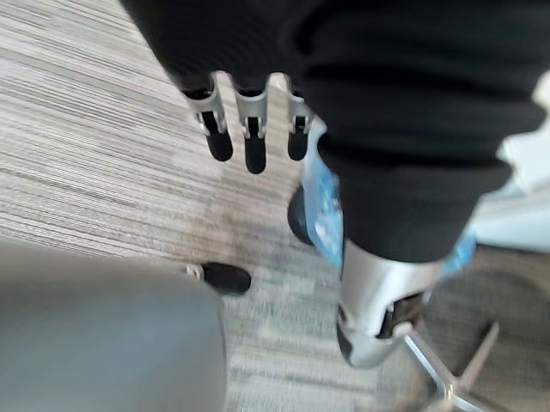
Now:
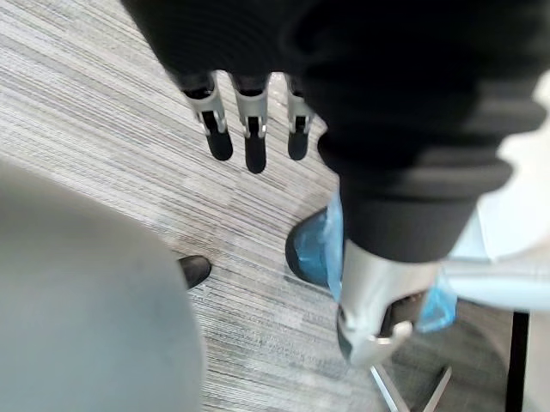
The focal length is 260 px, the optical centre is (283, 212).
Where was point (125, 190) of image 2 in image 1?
[115, 174]
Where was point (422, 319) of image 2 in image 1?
hidden
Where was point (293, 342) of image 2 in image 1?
[307, 310]
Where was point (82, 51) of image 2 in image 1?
[60, 47]
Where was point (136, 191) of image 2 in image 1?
[126, 175]
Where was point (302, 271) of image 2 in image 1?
[308, 237]
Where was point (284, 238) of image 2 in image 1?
[284, 206]
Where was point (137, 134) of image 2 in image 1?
[121, 118]
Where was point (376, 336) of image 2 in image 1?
on the gripper
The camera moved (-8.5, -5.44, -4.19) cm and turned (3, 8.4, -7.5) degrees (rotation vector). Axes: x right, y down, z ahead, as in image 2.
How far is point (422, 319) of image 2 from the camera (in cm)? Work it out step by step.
Match in image 1: hidden, so can't triangulate
Depth by eye ≈ 40.7 cm
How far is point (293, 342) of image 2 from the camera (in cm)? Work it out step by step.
Match in image 1: (307, 310)
Lens distortion: small
With the camera's turn undone = (307, 310) rotated by (-3, -8.4, 7.5) degrees = (255, 326)
Disparity in x = 255 - 293 = -38 px
Pixels from centre = 255 - 283 = -28 px
Depth = (focal length × move right - pixels from centre × move ahead) / disparity = (260 × (-8.5) - (-28) × (-4.19)) / (-38) = (-2210 - 117.32) / (-38) = -2327.32 / (-38) = 61.2 cm
